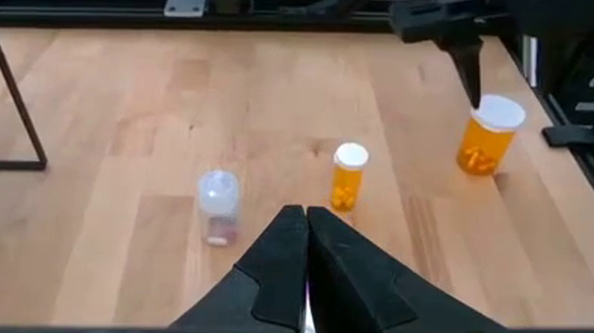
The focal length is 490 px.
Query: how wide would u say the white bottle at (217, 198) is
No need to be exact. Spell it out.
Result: thirty millimetres
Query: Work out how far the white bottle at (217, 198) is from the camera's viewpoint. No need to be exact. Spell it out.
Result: three hundred seventy-two millimetres
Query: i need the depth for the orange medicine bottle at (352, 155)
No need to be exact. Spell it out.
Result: three hundred ninety-four millimetres
